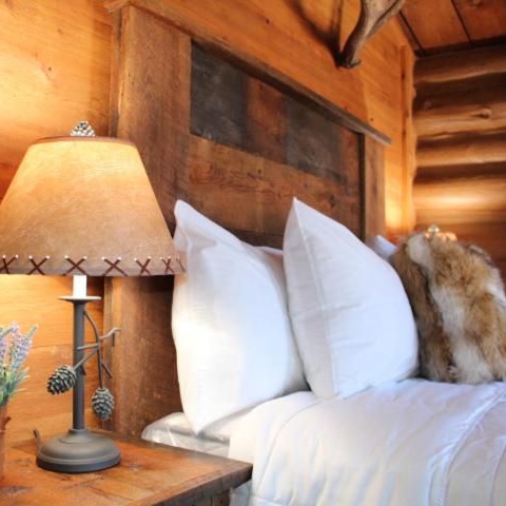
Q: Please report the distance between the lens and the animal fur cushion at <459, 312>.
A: Roughly 2.445 m from the viewpoint.
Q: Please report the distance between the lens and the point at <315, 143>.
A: Roughly 3.335 m from the viewpoint.
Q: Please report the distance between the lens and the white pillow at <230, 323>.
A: Roughly 2.179 m from the viewpoint.
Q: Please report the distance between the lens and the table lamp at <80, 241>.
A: Roughly 1.817 m from the viewpoint.
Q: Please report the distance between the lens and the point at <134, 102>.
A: Roughly 2.337 m from the viewpoint.
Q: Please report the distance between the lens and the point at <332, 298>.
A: Roughly 2.263 m from the viewpoint.
